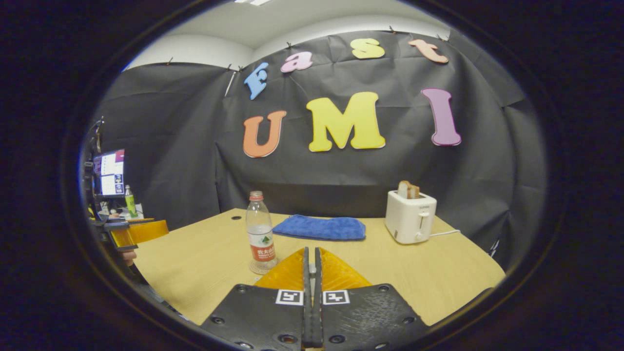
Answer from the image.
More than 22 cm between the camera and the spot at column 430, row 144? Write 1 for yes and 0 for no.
1

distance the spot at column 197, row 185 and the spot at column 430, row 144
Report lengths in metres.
It comes to 1.408 m.

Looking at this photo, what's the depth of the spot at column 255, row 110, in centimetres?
About 92.0 cm.

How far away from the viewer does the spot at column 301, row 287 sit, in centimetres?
The spot at column 301, row 287 sits about 7.7 cm away.

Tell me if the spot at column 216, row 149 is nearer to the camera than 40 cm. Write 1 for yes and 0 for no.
0

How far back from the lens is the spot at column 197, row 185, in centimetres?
Its depth is about 89.8 cm.

